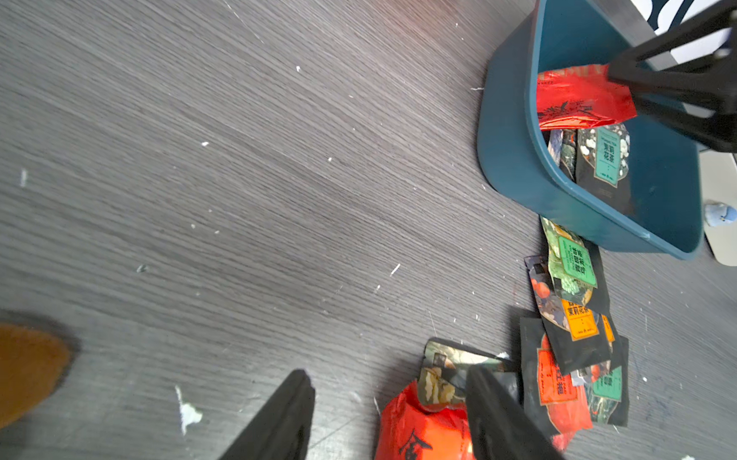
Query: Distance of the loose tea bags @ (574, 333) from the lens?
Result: around 8.9 inches
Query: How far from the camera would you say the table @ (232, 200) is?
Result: around 6.3 inches
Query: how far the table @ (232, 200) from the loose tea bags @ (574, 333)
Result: around 10.6 inches
